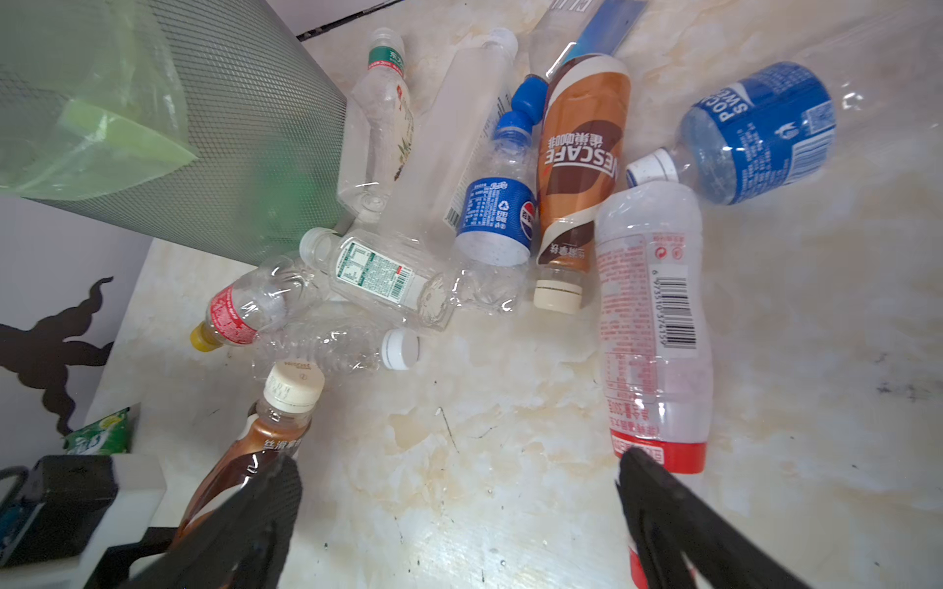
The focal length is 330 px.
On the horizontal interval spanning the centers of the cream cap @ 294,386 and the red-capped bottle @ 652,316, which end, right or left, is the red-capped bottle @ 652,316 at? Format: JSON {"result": "right"}
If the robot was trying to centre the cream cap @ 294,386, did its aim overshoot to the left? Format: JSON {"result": "no"}
